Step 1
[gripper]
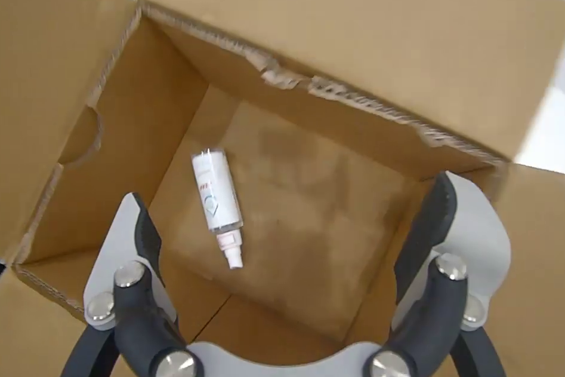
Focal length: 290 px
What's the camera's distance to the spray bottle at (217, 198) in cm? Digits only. 31.5
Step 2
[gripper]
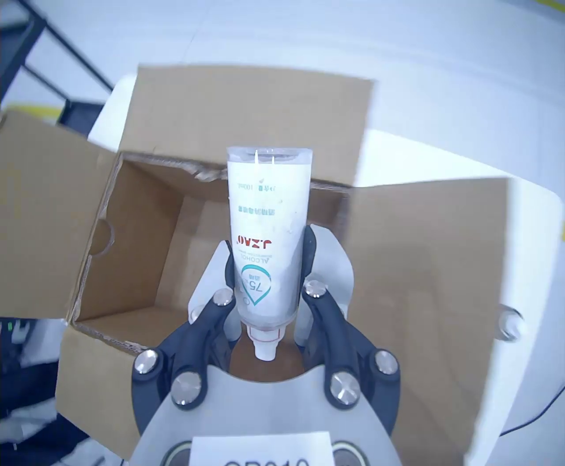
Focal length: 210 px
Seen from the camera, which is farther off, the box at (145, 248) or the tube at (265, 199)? box
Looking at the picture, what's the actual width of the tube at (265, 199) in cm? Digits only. 3.4
